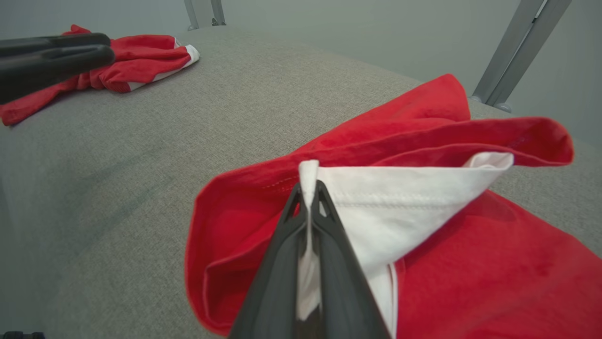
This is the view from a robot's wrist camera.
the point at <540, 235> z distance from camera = 151 millimetres
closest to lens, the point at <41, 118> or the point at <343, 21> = the point at <41, 118>
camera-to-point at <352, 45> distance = 633 millimetres
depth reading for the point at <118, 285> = 146 millimetres
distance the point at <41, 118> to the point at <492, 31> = 747 millimetres
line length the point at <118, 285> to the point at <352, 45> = 688 millimetres
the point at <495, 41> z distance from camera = 448 millimetres
